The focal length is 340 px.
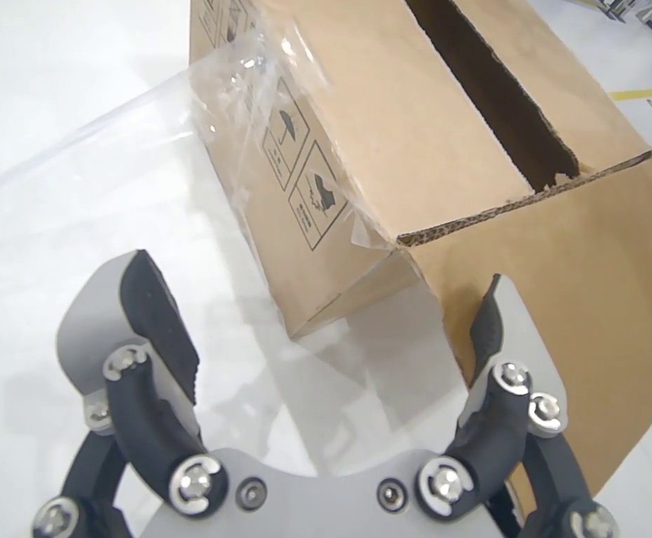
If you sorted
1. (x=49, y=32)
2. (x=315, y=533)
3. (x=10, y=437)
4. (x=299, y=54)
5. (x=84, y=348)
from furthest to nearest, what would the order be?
(x=49, y=32) → (x=10, y=437) → (x=299, y=54) → (x=84, y=348) → (x=315, y=533)

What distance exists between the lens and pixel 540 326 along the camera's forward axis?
0.136m

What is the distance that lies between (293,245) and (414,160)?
86 mm

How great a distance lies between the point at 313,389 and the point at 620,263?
209 millimetres

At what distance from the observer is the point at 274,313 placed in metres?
0.265

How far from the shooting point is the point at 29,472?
7.04 inches

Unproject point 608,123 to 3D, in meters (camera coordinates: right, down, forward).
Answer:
(0.226, -0.116, 0.253)

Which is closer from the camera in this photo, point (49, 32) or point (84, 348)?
point (84, 348)

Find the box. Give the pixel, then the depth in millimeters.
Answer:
[277, 162], 183 millimeters

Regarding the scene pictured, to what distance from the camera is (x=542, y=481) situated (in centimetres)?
7.4

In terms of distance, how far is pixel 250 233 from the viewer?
0.262 meters

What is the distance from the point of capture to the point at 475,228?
5.51 inches

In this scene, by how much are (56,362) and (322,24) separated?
0.835 feet

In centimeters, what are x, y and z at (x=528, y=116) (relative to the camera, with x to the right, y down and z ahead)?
(14.9, -11.2, 23.8)

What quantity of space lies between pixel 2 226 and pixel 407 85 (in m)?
0.284

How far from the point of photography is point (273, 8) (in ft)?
0.509

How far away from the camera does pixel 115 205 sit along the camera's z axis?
0.254 metres

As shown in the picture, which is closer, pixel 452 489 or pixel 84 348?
pixel 452 489
